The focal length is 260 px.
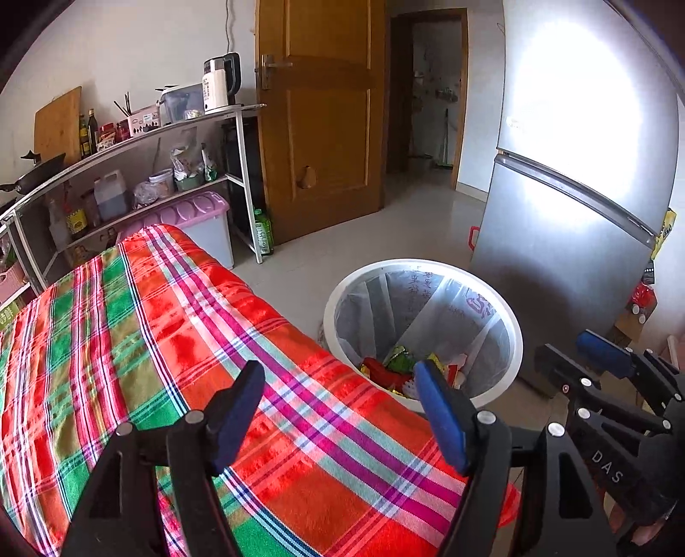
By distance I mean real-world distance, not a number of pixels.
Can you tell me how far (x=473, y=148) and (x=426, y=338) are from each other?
232.0 centimetres

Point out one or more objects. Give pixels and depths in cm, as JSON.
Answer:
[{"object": "worktop", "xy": [141, 343], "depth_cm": 19.3}]

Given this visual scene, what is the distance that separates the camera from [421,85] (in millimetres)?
2328

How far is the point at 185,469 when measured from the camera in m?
0.048

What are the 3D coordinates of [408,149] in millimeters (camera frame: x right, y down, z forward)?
(791, -1654, 2616)

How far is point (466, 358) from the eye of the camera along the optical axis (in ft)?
1.187

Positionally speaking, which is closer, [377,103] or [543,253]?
[543,253]

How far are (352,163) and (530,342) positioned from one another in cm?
124.3

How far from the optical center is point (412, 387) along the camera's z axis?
35.0 centimetres

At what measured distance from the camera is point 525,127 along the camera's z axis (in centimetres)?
40.1

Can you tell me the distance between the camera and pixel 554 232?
456 millimetres

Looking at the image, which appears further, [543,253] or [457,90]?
[457,90]

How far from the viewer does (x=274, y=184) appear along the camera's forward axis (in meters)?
1.147

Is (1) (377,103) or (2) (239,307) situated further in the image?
(1) (377,103)

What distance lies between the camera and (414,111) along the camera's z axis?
244.9 centimetres

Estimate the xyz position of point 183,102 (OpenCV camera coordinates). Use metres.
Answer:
(-0.658, -0.811, 0.740)

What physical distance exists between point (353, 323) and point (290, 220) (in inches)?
41.80

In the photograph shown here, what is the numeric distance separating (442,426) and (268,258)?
1243 millimetres
